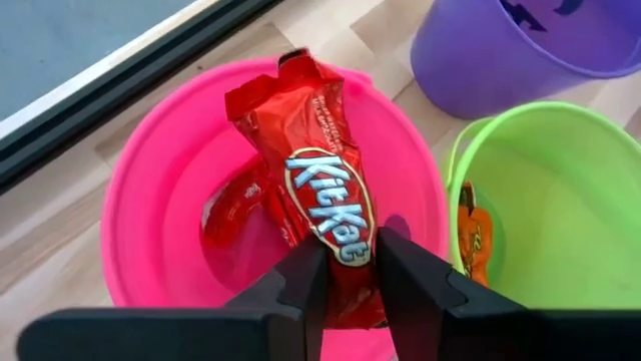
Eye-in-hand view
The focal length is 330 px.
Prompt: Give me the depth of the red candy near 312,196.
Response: 9.2 cm.

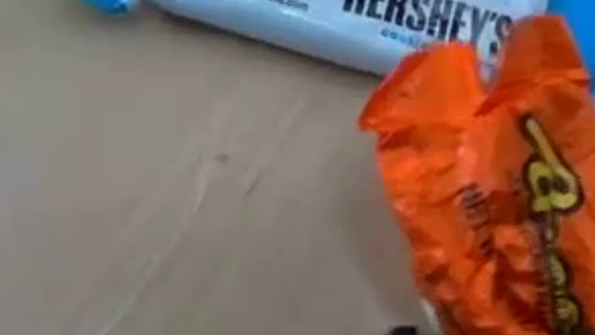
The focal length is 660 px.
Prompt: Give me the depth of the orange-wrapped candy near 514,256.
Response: 8.9 cm.

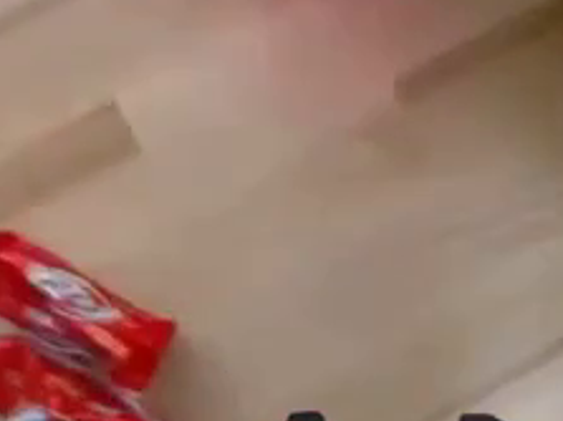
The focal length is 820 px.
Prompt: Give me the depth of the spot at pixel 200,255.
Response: 31.3 cm.

